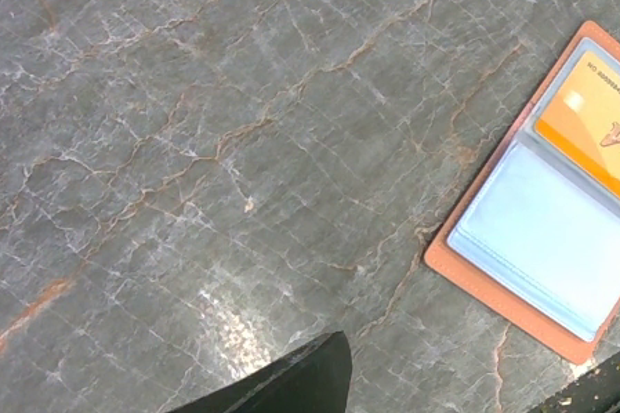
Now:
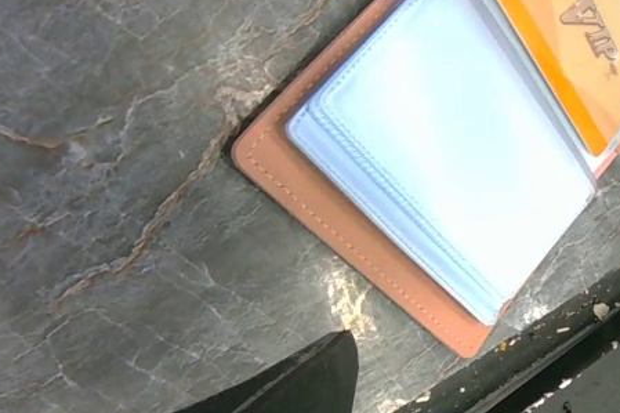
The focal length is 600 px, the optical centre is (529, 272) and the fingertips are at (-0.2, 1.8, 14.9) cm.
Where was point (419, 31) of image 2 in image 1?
[509, 176]
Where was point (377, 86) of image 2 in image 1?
[491, 210]
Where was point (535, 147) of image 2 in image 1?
[599, 224]
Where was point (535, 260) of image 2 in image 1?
[616, 296]
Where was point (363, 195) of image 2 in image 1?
[494, 270]
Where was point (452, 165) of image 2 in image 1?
[544, 245]
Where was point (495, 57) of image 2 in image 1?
[559, 178]
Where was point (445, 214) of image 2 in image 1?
[545, 274]
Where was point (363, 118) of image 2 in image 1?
[487, 229]
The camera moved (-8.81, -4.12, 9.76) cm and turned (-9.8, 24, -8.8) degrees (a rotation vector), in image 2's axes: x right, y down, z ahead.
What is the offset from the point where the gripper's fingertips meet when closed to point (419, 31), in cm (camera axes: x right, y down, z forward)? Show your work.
Match in image 1: (509, 176)
Lens distortion: small
Without the rotation = (509, 176) rotated by (9.8, -24, 8.8) degrees = (258, 25)
Shift in x = 258 − 419 = -161 px
Pixels from centre = 258 − 529 = -271 px
Depth = (focal length × move right − pixels from centre × move ahead) ÷ shift = (600 × (-8.81) − (-271) × 9.76) ÷ (-161) = (-5286 − (-2644.96)) ÷ (-161) = -2641.04 ÷ (-161) = 16.4 cm
Right of the camera = (x − centre x) × depth ÷ focal length = (419 − 529) × 16.4 ÷ 600 = -3.0 cm
Down from the camera = (y − centre y) × depth ÷ focal length = (31 − 272) × 16.4 ÷ 600 = -6.6 cm
Offset = (right, down, depth) − fingertips = (-3.0, -6.6, 16.4) − (-0.2, 1.8, 14.9) = (-2.8, -8.4, 1.5) cm
If I closed now, would that point be between the fingertips? no
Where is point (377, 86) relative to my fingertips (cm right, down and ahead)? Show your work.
Match in image 1: (491, 210)
Lens distortion: small
Without the rotation = (491, 210) rotated by (9.8, -24, 8.8) degrees = (230, 60)
Shift in x = 230 − 377 = -147 px
Pixels from centre = 230 − 529 = -299 px
Depth = (focal length × move right − pixels from centre × move ahead) ÷ shift = (600 × (-8.81) − (-299) × 9.76) ÷ (-147) = (-5286 − (-2918.24)) ÷ (-147) = -2367.76 ÷ (-147) = 16.1 cm
Right of the camera = (x − centre x) × depth ÷ focal length = (377 − 529) × 16.1 ÷ 600 = -4.1 cm
Down from the camera = (y − centre y) × depth ÷ focal length = (86 − 272) × 16.1 ÷ 600 = -5.0 cm
Offset = (right, down, depth) − fingertips = (-4.1, -5.0, 16.1) − (-0.2, 1.8, 14.9) = (-3.9, -6.8, 1.2) cm
If I closed now, would that point be between the fingertips? no
